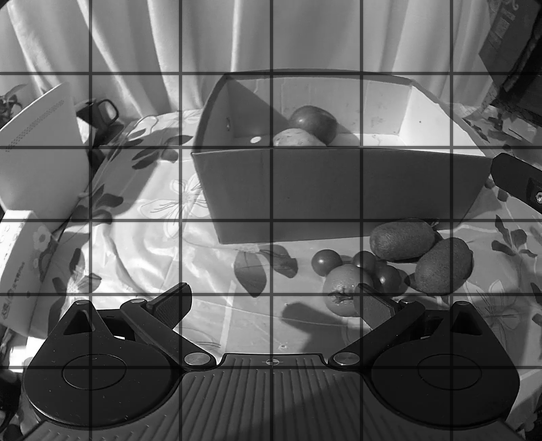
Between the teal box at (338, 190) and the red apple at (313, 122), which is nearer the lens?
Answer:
the teal box
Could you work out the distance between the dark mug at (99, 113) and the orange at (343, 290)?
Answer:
21 inches
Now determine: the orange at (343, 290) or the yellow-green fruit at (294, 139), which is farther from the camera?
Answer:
the yellow-green fruit
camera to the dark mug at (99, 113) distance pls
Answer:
16 inches
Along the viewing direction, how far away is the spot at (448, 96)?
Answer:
18 inches
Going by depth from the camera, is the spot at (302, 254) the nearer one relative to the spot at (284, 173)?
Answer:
no
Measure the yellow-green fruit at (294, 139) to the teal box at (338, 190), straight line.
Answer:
4 inches
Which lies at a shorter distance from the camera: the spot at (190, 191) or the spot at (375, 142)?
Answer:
the spot at (190, 191)
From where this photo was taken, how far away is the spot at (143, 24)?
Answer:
12 inches
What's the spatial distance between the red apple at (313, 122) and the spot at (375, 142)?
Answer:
5 inches
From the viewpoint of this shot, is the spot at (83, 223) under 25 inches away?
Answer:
yes
